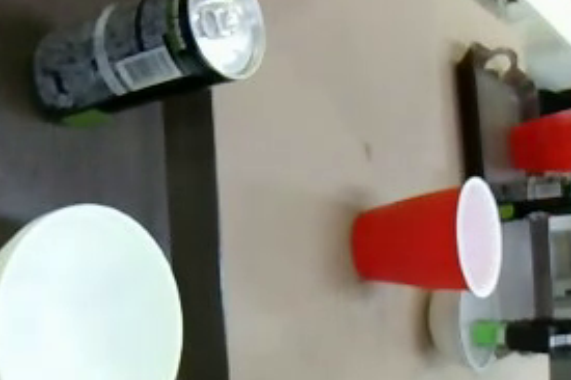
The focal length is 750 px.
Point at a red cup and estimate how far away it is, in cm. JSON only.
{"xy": [432, 241], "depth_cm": 59.7}
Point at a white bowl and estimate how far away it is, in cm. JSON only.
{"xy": [77, 306], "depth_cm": 34.0}
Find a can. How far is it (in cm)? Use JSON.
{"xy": [194, 34], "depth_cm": 30.3}
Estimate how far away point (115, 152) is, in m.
0.432
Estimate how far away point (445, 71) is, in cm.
89.8
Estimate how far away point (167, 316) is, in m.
0.387
